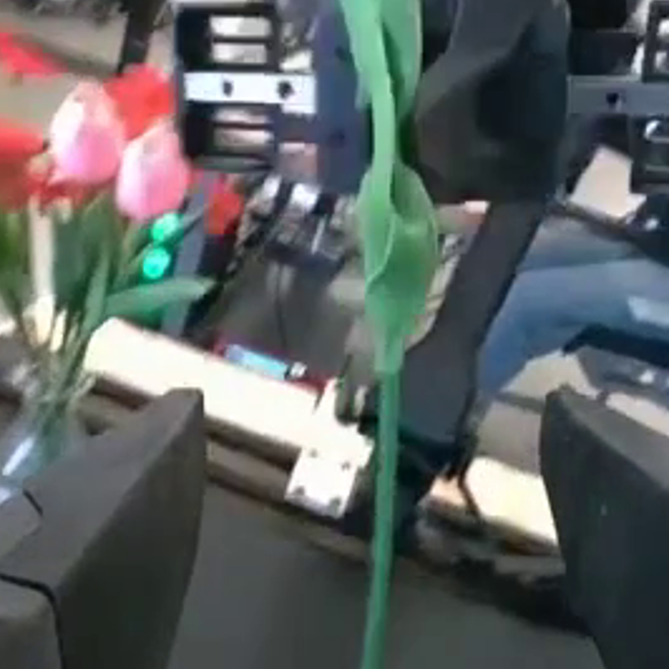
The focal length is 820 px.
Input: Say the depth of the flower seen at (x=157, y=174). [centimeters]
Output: 39.8 cm
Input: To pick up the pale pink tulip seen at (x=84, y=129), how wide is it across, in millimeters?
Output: 35 mm
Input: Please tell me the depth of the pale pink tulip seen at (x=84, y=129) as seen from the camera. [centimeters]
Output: 38.5 cm
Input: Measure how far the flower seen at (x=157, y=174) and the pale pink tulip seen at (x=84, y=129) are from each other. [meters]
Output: 0.040 m
